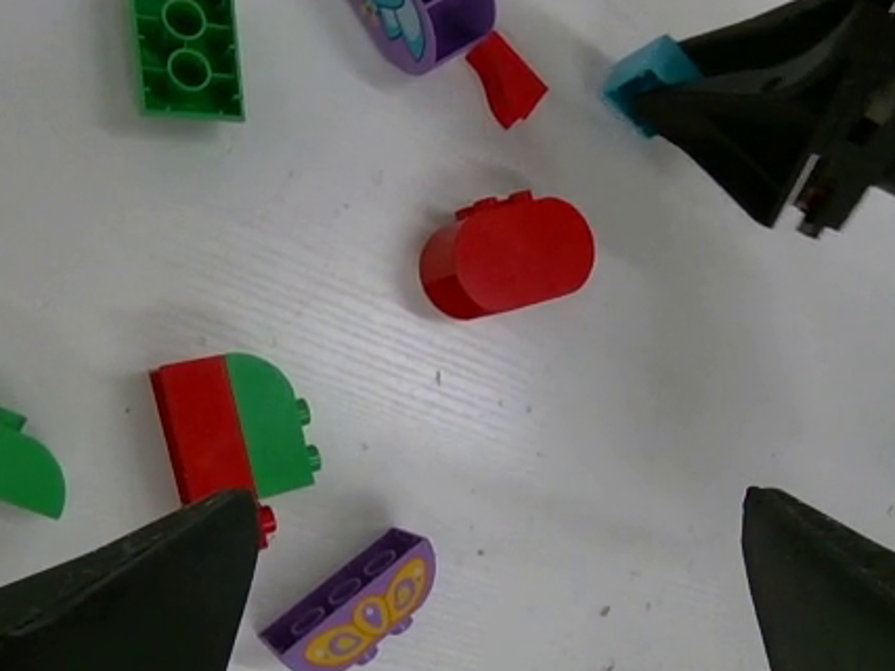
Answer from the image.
(1) Gripper yanks the purple lego at <367, 602> sideways, camera view: which way does it go, left or right?
Solution: Right
(2) Would it be wrong to deny that the green brick at <181, 7> is to the left of the red oval lego at <516, 252>, from the camera's perspective?
Solution: Yes
(3) If this image loads line by line from the top down, which of the green brick at <181, 7> or the red oval lego at <516, 252> appears on screen first?
Solution: The green brick
(4) If y increases upward from the bottom of the image, is the y of the red oval lego at <516, 252> minus the y of the green brick at <181, 7> positive or negative?
Solution: Negative
(5) From the camera's viewpoint, should the purple lego at <367, 602> be moved right or left to close the sideways gap to the red oval lego at <516, 252>?
Solution: Right
